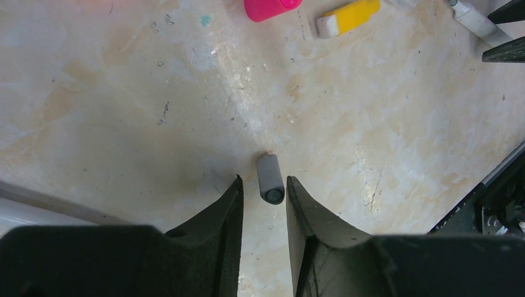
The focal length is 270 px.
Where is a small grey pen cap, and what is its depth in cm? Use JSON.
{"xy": [269, 175], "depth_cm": 14.2}
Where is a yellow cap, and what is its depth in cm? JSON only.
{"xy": [350, 15], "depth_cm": 14.7}
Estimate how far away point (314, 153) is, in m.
0.17
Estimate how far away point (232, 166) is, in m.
0.15
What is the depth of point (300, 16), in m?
0.15
